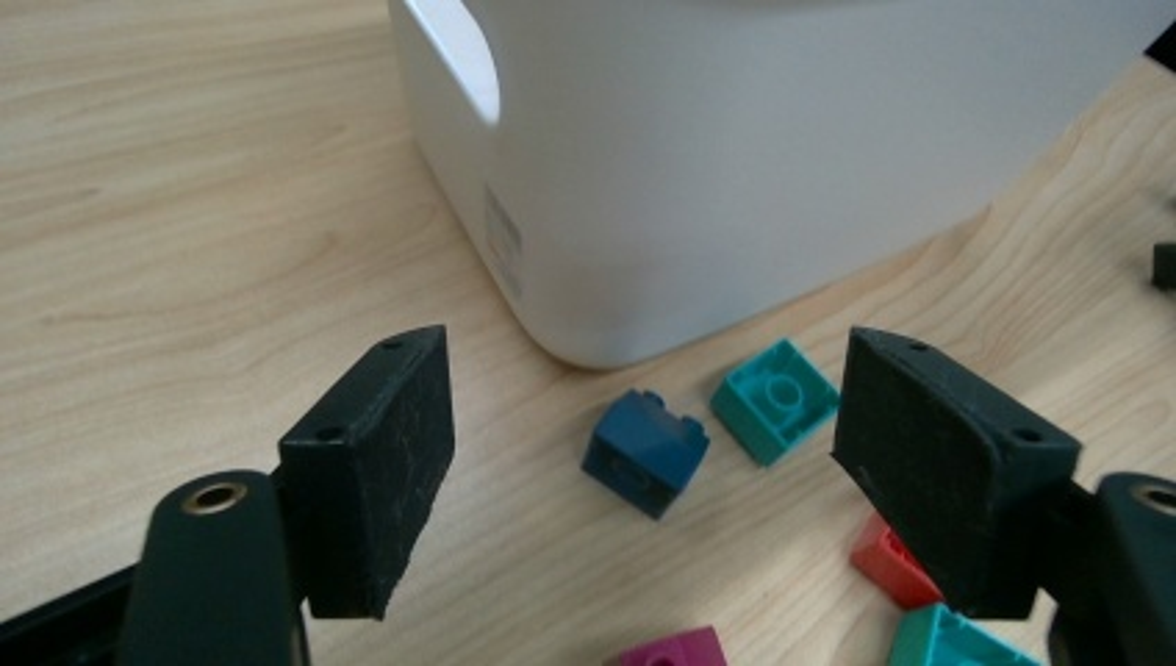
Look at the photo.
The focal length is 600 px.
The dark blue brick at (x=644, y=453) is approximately 1.2 in in width.
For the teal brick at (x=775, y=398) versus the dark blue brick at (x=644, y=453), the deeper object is the teal brick.
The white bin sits 5.1 in from the camera.
